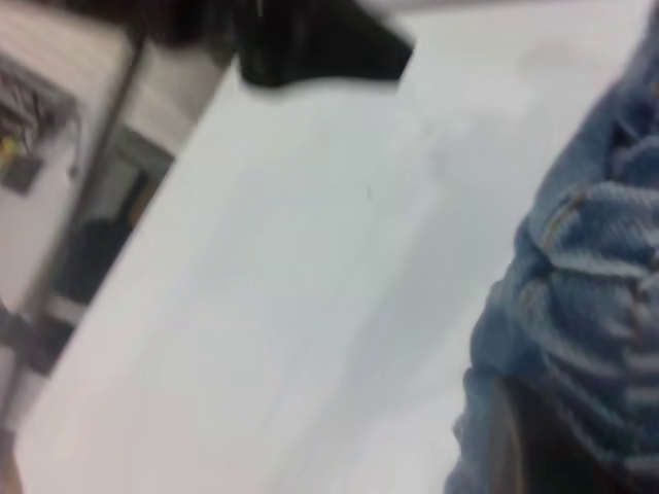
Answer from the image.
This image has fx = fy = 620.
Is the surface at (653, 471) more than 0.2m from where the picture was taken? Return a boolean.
False

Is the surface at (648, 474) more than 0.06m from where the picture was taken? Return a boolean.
True

